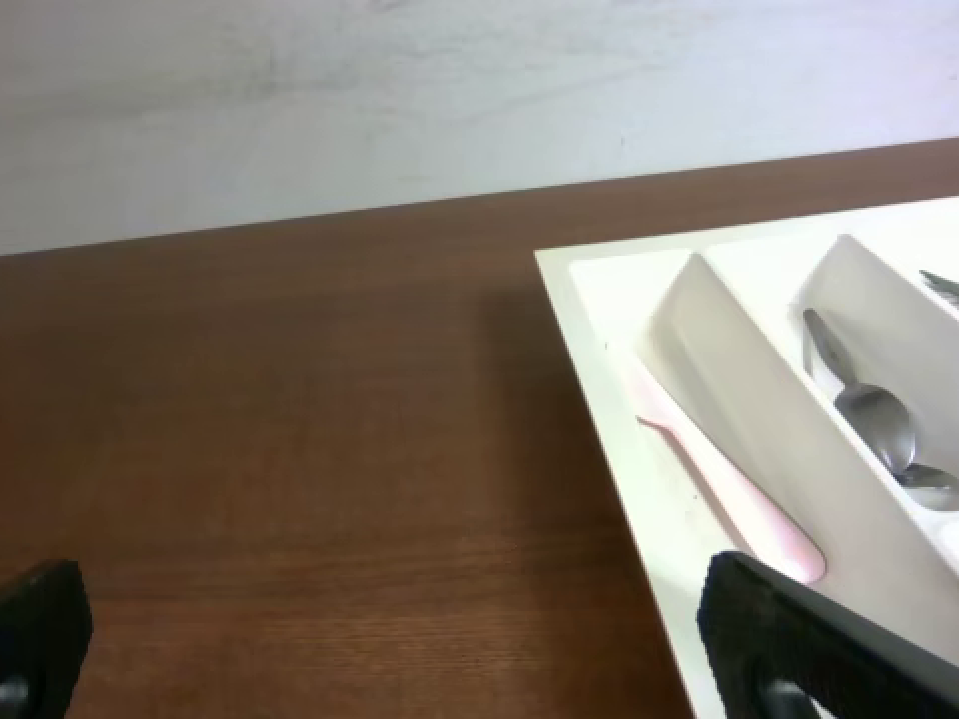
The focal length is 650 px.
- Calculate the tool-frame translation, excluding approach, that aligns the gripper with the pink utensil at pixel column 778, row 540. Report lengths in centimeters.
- right by 16 cm, down by 11 cm
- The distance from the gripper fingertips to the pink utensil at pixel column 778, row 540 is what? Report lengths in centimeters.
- 24 cm
